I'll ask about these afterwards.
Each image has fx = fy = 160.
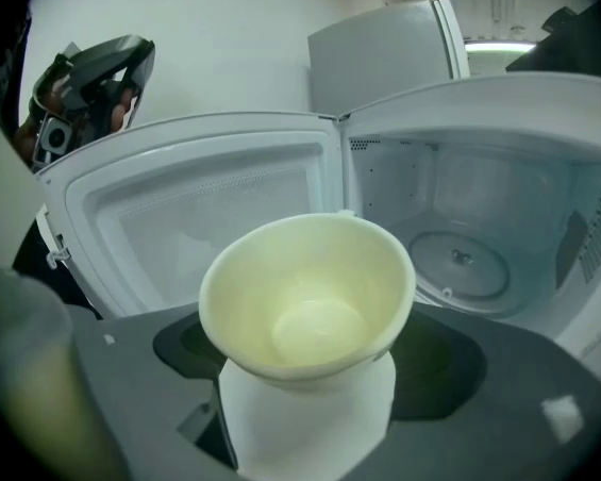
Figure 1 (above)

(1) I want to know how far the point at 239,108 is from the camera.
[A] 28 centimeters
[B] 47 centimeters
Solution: [B]
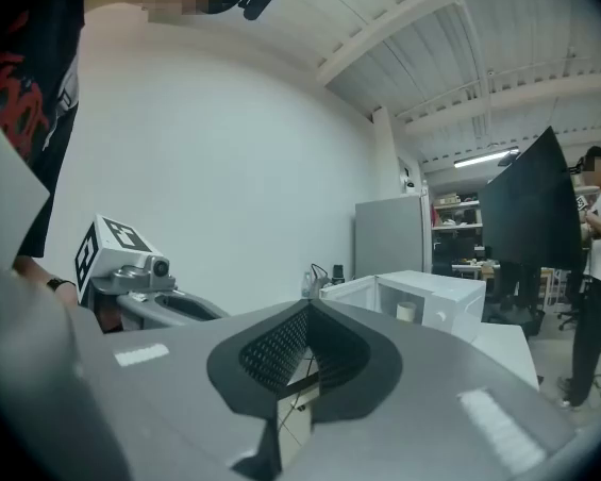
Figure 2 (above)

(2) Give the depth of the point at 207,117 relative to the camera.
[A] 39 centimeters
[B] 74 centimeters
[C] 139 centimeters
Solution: [B]
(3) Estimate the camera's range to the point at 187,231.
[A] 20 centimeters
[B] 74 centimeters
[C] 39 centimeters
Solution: [B]
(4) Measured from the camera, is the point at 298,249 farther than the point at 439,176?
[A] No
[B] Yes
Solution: [A]
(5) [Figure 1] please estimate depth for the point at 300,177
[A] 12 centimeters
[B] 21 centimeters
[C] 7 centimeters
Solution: [B]
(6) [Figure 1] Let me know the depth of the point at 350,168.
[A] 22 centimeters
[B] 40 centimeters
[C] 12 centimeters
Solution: [A]
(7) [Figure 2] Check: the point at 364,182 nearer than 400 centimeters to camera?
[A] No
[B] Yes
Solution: [B]
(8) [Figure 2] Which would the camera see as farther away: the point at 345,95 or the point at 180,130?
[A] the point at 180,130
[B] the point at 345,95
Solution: [B]
